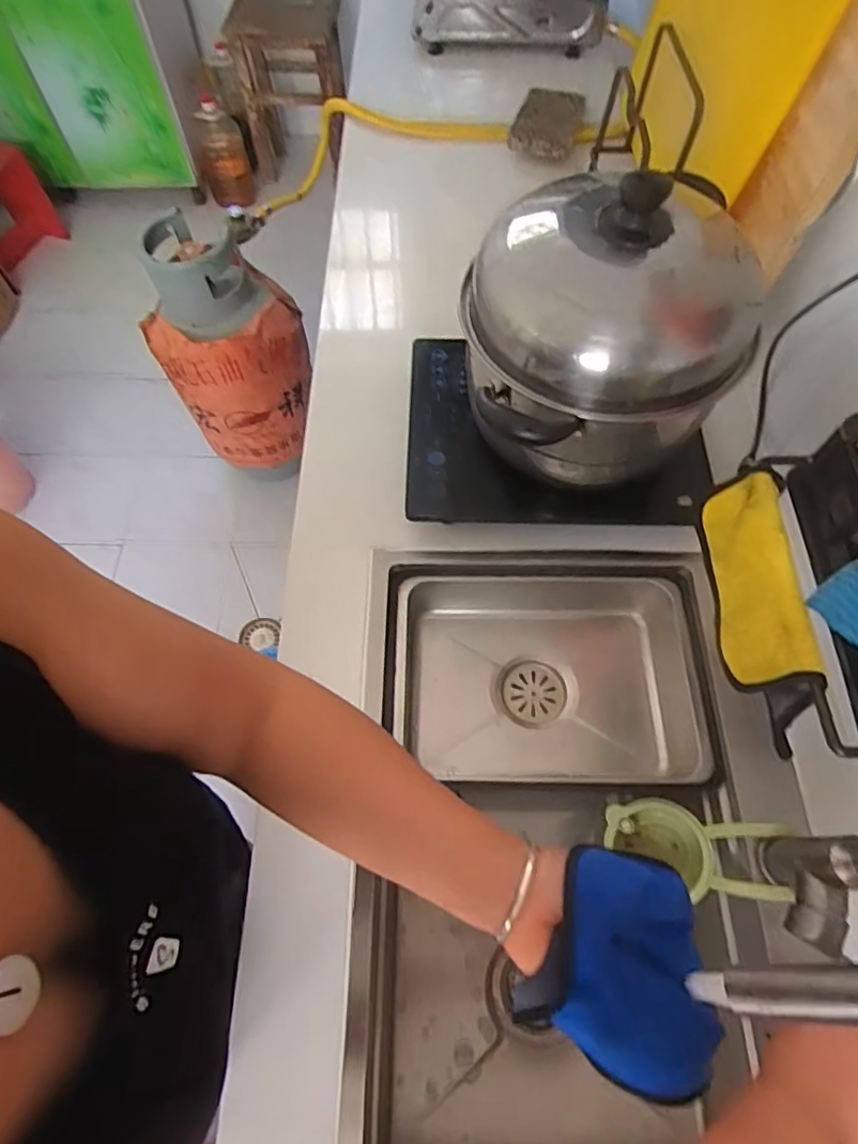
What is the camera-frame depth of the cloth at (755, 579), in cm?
49.4
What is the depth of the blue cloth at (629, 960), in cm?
40.9
